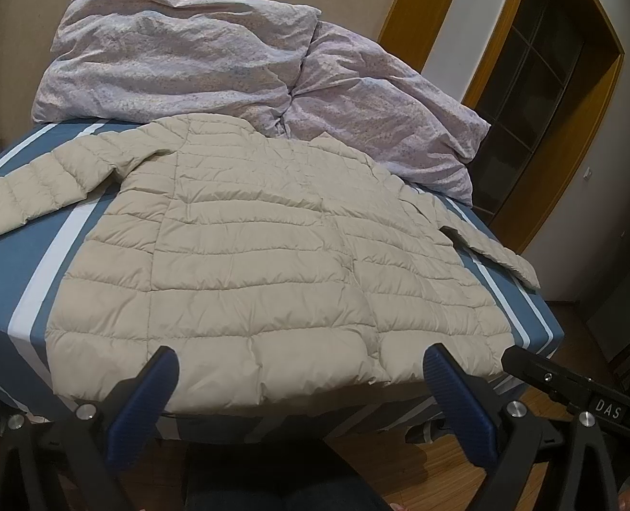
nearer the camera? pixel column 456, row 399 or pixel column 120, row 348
Pixel column 456, row 399
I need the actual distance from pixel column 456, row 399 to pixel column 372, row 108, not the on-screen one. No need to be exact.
69 cm
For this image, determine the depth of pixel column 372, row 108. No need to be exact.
63 cm
